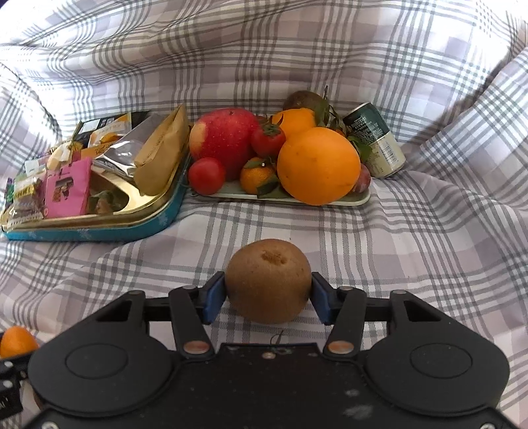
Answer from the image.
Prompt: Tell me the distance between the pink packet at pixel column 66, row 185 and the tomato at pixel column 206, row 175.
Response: 0.169 meters.

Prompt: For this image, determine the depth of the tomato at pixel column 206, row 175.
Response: 0.214 meters.

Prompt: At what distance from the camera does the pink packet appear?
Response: 0.202 meters.

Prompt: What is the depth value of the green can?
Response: 0.274 meters.

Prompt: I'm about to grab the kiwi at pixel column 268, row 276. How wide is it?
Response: 0.043 meters.

